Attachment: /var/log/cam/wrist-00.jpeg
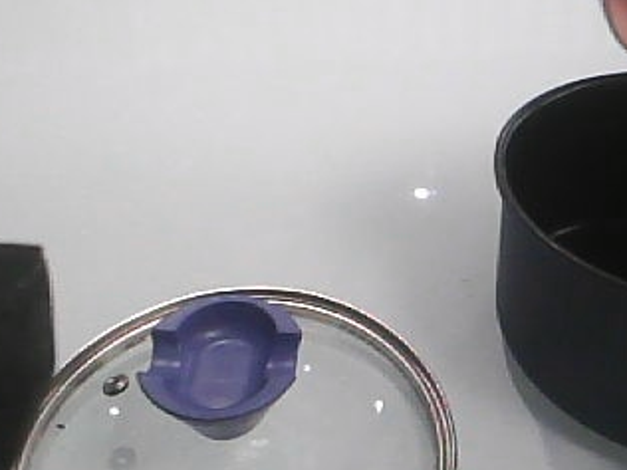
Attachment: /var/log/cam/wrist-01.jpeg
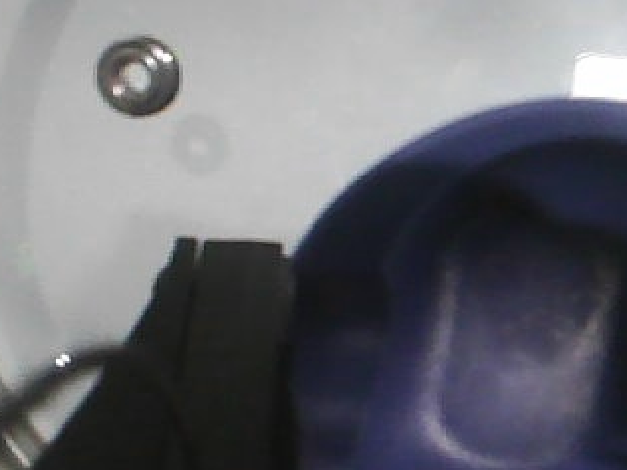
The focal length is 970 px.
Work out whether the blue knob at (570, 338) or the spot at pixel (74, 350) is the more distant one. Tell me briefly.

the spot at pixel (74, 350)

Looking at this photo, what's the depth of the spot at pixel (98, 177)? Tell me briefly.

The camera is 0.182 meters from the spot at pixel (98, 177).

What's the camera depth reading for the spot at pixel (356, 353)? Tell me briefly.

The depth is 0.101 meters.

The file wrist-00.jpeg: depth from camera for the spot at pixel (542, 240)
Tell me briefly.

Estimated at 0.359 meters.

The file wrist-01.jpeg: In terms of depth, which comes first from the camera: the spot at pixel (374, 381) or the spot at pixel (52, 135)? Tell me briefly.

The spot at pixel (374, 381) is closer to the camera.

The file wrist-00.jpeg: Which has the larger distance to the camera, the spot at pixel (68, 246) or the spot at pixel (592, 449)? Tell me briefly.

Farther: the spot at pixel (68, 246)

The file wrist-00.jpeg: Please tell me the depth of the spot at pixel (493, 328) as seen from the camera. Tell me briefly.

0.452 meters.

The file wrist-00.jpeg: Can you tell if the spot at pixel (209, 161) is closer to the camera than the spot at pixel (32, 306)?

No

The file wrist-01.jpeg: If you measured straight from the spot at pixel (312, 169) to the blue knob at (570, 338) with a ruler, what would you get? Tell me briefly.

My estimate is 0.087 meters.

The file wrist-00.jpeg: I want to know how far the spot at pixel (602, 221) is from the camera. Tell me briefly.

That's 0.497 meters.

